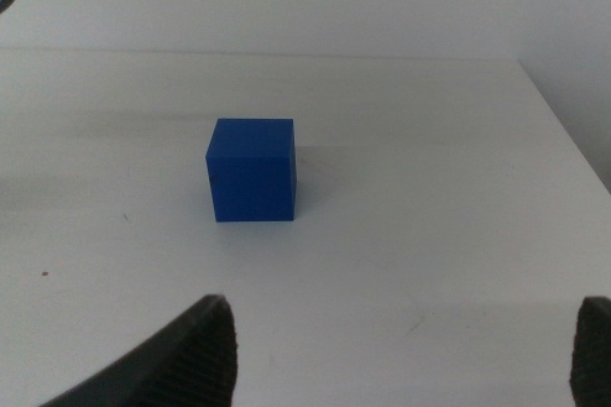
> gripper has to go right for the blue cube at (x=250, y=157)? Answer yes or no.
No
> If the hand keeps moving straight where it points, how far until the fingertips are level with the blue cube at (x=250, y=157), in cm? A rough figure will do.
Approx. 24 cm
